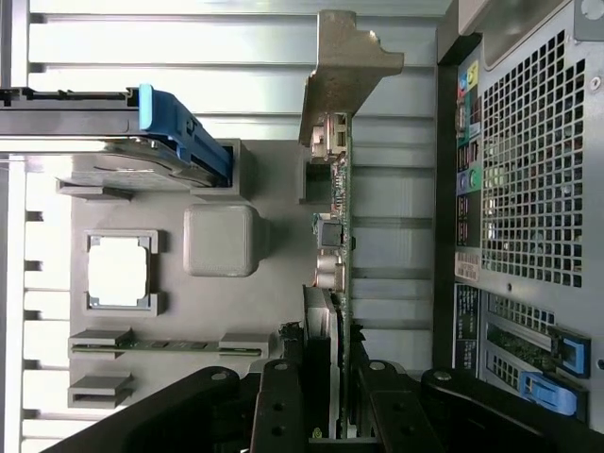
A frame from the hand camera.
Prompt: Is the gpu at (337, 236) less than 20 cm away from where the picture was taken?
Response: Yes

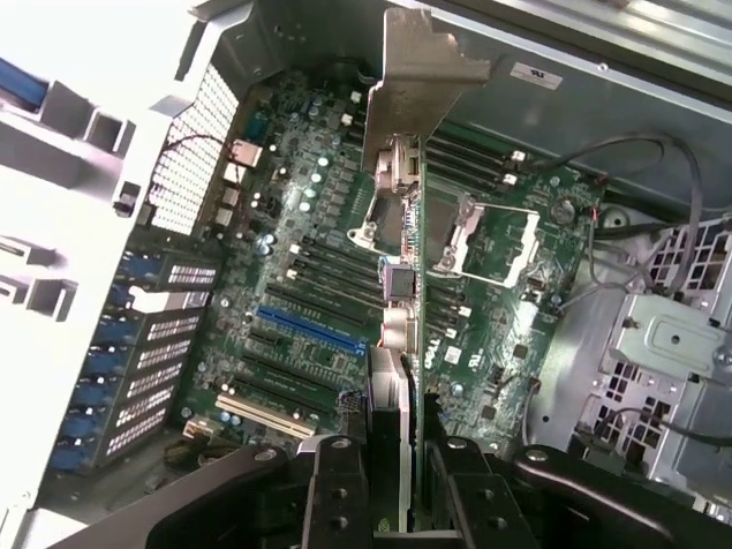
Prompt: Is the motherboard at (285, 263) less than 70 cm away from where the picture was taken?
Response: Yes

